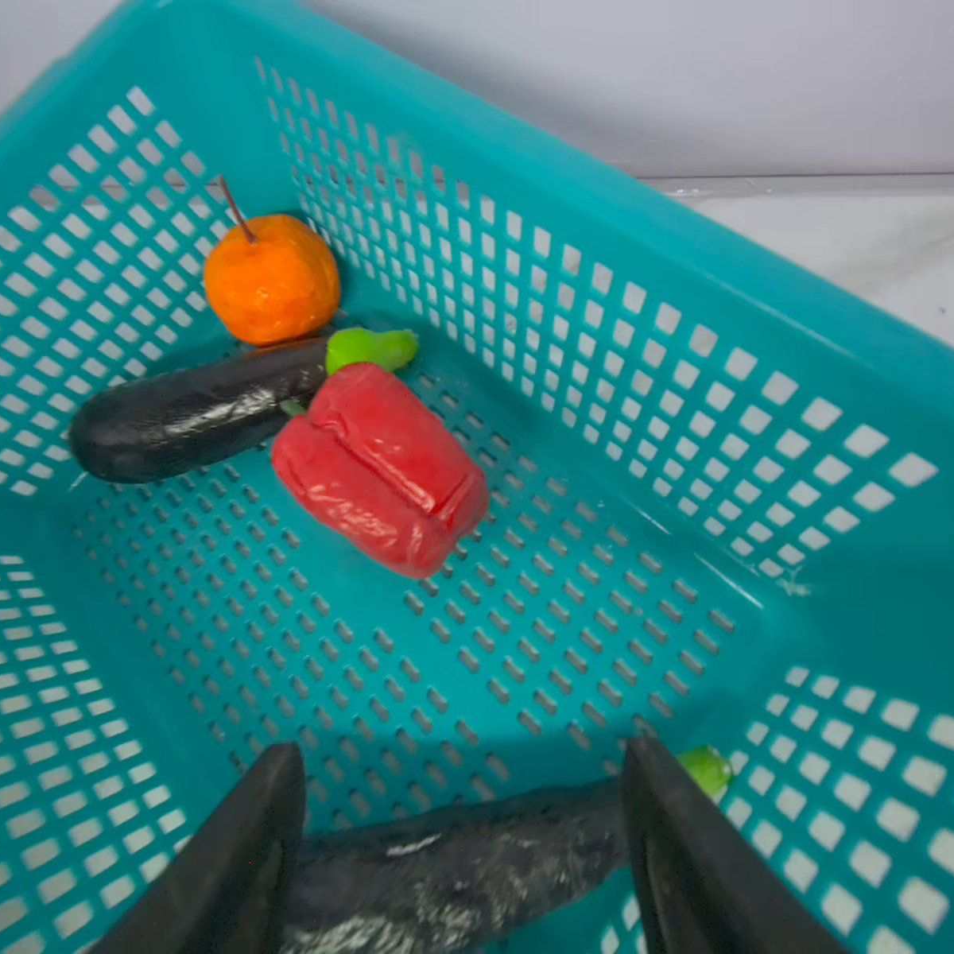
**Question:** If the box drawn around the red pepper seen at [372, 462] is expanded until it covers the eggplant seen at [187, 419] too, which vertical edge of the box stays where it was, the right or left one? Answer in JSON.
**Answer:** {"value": "right"}

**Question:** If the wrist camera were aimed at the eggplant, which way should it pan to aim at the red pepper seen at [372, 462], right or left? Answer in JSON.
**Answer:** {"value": "right"}

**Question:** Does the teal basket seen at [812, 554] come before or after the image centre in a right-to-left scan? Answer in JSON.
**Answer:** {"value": "before"}

